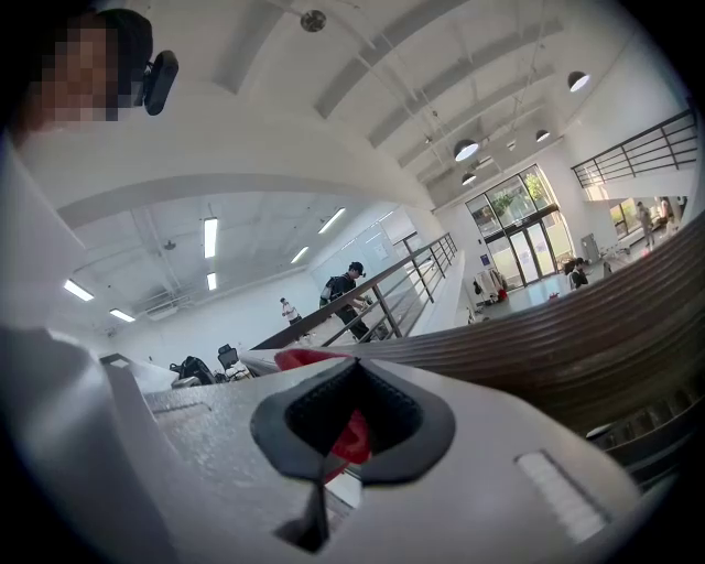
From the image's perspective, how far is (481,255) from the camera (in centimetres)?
568.8

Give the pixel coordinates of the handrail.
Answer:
(572,342)

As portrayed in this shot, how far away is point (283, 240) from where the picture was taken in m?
5.44

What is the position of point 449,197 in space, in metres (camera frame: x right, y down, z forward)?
(3.531, -3.062, 5.637)

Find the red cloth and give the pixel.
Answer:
(356, 437)

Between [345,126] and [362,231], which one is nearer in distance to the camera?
[345,126]

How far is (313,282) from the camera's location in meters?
6.83

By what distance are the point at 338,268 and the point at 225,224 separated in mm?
3785

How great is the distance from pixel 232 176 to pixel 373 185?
6.291 ft

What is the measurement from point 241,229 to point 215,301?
275.4 centimetres

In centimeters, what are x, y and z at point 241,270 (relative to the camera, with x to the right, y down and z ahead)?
(-414.7, -21.8, 518.3)

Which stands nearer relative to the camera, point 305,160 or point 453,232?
point 305,160

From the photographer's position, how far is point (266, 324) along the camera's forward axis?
209.96 inches

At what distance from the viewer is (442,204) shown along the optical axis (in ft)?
19.33

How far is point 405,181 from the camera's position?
13.084 feet

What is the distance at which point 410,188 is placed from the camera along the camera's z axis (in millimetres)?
4011

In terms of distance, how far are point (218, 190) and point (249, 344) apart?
548.4 cm

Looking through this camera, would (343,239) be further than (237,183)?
Yes

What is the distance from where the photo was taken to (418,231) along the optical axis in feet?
13.78
